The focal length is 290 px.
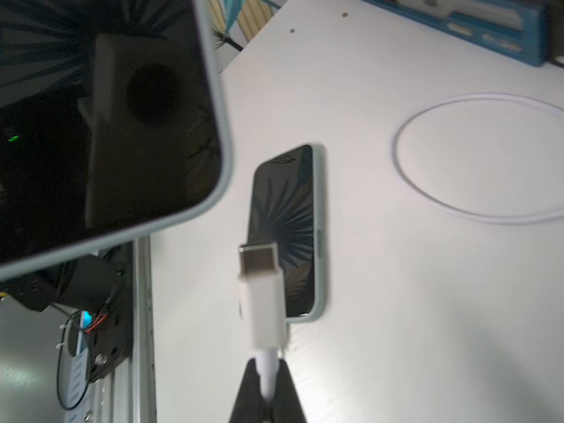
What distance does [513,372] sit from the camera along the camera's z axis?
0.478 ft

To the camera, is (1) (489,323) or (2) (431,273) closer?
(1) (489,323)

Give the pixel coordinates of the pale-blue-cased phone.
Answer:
[35, 108]

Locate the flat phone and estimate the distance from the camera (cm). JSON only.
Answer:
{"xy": [283, 229], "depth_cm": 25.0}

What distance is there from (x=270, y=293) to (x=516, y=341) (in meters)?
0.142

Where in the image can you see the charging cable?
(266, 368)

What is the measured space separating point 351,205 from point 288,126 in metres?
0.130

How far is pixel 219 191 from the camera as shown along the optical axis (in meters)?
0.065

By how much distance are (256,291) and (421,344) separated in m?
0.134

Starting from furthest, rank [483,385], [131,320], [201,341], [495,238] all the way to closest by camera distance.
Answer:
[131,320]
[201,341]
[495,238]
[483,385]

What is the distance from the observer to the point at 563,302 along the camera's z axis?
147 millimetres

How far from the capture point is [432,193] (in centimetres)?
20.3

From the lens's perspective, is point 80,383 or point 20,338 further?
point 20,338

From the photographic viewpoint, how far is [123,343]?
1.009 ft

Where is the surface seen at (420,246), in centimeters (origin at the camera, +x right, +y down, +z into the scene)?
(8.7, 2.0, 19.2)

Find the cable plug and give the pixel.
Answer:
[260, 292]

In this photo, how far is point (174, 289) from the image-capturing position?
1.030ft

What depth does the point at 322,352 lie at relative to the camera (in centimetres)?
19.6

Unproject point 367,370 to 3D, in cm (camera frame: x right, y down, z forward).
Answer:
(5.0, 8.7, 17.7)

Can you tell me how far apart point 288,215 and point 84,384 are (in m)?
0.307

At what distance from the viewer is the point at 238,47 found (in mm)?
554
